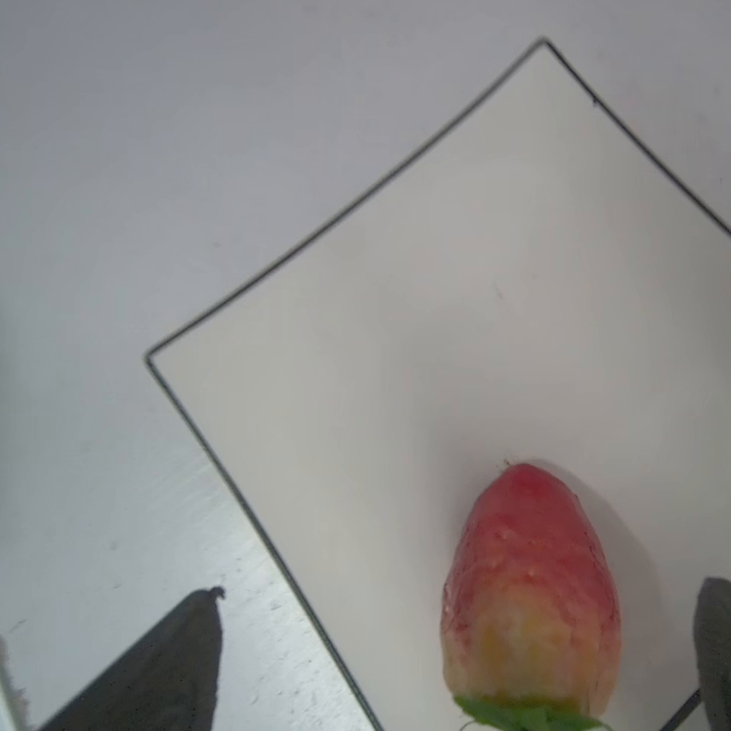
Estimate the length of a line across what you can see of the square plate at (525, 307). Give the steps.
Real size ~ 22.3 cm
Opposite edges: (321, 630), (725, 228)
Apparent size = sqrt((725 - 321)**2 + (630 - 228)**2) = 570 px
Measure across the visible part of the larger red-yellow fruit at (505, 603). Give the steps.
Real size ~ 4.9 cm
Opposite edges: (443, 603), (618, 603)
Apparent size = 618 - 443 = 175 px
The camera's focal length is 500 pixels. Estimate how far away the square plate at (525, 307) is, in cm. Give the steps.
Distance = focal length * real size / apparent size = 500 * 22.3 / 570 = 19.6 cm
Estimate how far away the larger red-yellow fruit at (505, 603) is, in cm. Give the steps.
Distance = focal length * real size / apparent size = 500 * 4.9 / 175 = 14.0 cm
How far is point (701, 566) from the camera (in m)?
0.18
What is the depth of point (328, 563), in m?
0.19
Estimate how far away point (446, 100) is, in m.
0.24
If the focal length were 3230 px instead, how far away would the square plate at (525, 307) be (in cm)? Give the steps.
Distance = focal length * real size / apparent size = 3230 * 22.3 / 570 = 126.4 cm
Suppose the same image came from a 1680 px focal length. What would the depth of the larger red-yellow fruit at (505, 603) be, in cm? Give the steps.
Distance = focal length * real size / apparent size = 1680 * 4.9 / 175 = 47.0 cm
